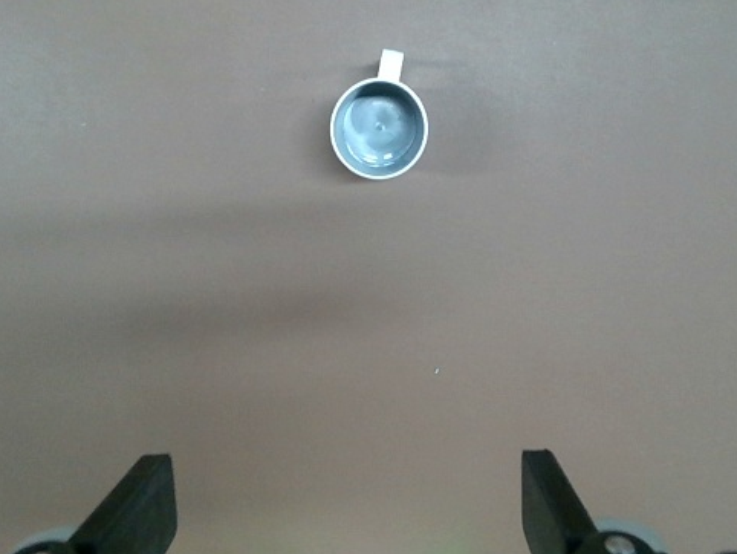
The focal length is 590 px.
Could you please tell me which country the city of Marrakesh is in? Marrakesh is in Morocco.
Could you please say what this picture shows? The picture shows a mug with a white rim and handle and a blue-grey inside, seen from above on a plain brownish-grey surface, with two dark gripper fingers at the bottom edge.
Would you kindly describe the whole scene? A single mug rests on a plain brownish-grey surface near the top of the view, with its white handle pointing towards the top edge. Two dark gripper fingers reach in from the bottom left and bottom right corners. Soft shadows fall across the otherwise mostly bare surface.
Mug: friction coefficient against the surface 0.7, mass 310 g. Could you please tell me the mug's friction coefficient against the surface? It is 0.7.
Depth of the cup near (379, 130) from the viewer in centimetres? Roughly is fine. 57
Estimate the camera's range to the surface at (113, 338). (in centimetres) Roughly is fine. 65
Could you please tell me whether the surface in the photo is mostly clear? Yes, the surface is mostly clear.
